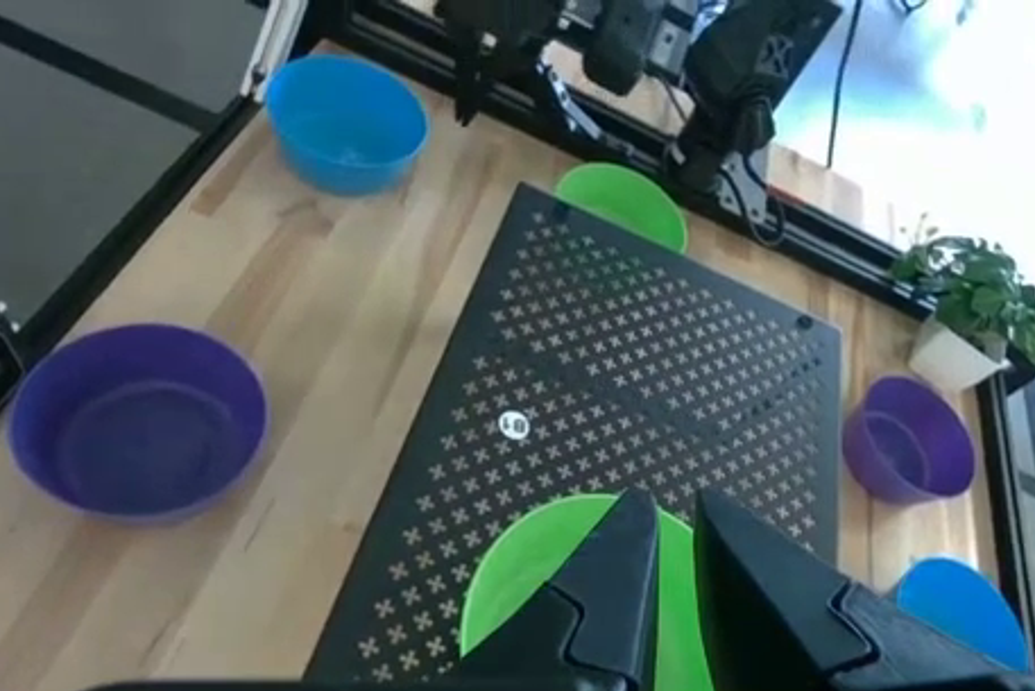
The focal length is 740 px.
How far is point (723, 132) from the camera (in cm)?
66.8
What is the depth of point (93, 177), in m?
1.422
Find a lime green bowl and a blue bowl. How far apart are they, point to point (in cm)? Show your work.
Lime green bowl: pixel (603, 189), depth ≈ 65.8 cm
Blue bowl: pixel (349, 123), depth ≈ 60.8 cm
Gap in the image plane ≈ 21.3 cm
Depth gap = 65.8 − 60.8 = 5.0 cm
Straight-line distance = √(gap in the image plane² + depth gap²) = √(21.3² + 5.0²) = 21.9 cm
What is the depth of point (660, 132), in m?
0.757
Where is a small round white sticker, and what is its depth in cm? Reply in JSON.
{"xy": [512, 420], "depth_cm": 35.7}
